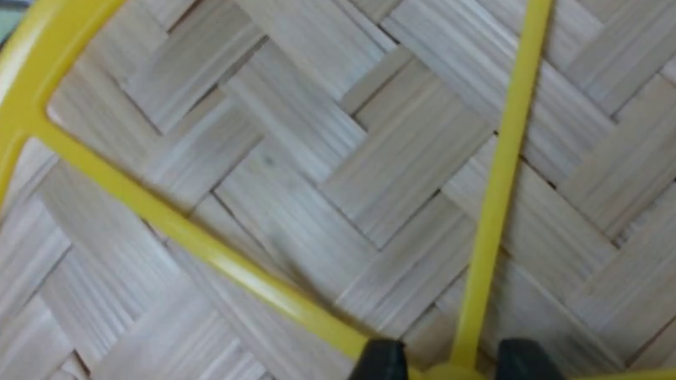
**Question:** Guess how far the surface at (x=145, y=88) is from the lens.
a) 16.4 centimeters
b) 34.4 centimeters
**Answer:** a

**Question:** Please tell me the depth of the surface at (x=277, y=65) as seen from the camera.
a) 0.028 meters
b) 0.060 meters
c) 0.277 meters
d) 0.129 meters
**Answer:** d

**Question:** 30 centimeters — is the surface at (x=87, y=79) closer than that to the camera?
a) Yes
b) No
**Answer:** a

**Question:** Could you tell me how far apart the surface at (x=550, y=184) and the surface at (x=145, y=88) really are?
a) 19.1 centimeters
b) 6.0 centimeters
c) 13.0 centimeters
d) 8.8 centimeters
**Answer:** d

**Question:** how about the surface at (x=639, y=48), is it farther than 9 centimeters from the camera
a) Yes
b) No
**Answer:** a

